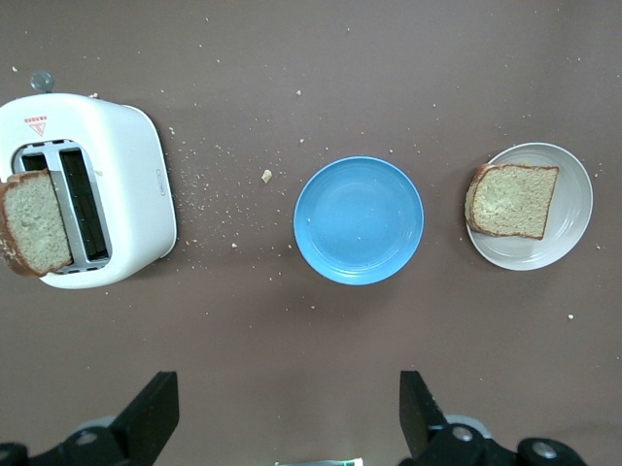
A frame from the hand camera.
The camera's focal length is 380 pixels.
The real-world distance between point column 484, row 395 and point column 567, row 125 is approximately 18.5 inches.
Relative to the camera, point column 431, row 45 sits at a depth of 21.4 inches.
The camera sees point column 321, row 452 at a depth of 26.9 inches.
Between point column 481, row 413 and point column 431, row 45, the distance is 24.5 inches.
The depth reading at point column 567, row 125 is 22.5 inches.
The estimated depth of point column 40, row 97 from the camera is 15.8 inches.
